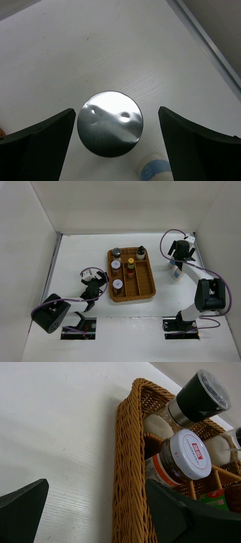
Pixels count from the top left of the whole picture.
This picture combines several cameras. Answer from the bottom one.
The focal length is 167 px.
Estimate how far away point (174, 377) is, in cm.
52.6
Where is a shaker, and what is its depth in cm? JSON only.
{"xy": [200, 397], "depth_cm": 19.8}
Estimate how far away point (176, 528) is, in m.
0.086
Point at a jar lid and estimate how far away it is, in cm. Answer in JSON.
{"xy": [189, 454], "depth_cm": 18.5}
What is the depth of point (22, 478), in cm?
18.7
